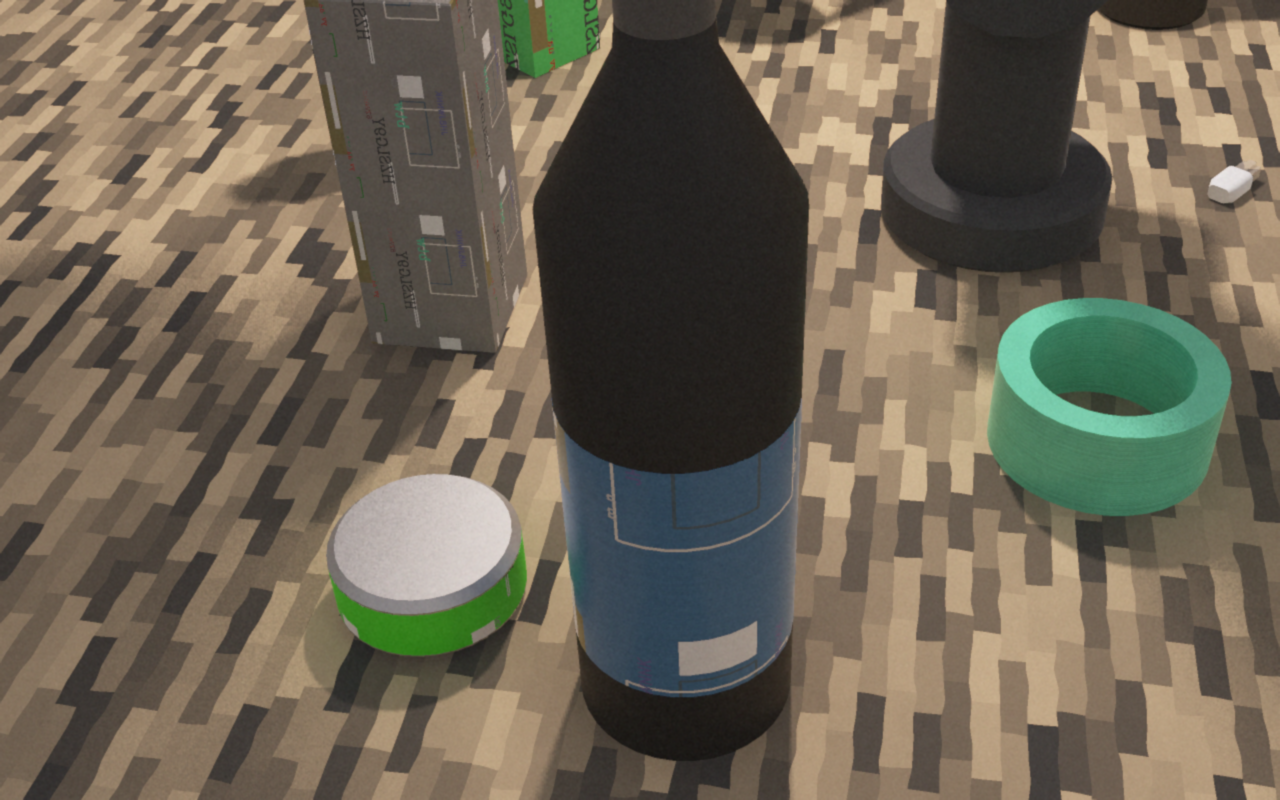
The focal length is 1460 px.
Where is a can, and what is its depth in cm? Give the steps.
Pixel: (427, 565)
Opposite edges: (332, 584), (523, 546)
Span in the image = sqrt((523 - 332)**2 + (584 - 546)**2) = 195 px
Physical span ~ 8.2 cm
Distance from the camera = focal length * physical span / span in the image = 1460 * 8.2 / 195 = 61.4 cm
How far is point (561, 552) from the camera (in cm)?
67.1
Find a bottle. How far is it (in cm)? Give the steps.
Pixel: (676, 386)
Opposite edges: (550, 380), (802, 380)
Span in the image = 802 - 550 = 252 px
Physical span ~ 8.4 cm
Distance from the camera = focal length * physical span / span in the image = 1460 * 8.4 / 252 = 48.7 cm
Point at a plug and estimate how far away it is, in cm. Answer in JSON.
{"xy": [1233, 182], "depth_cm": 86.5}
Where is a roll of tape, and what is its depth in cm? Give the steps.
Pixel: (1098, 445)
Opposite edges: (993, 384), (1218, 429)
Span in the image = sqrt((1218 - 993)**2 + (429 - 384)**2) = 229 px
Physical span ~ 10.1 cm
Distance from the camera = focal length * physical span / span in the image = 1460 * 10.1 / 229 = 64.4 cm
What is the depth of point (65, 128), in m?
1.00
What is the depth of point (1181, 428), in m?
0.65
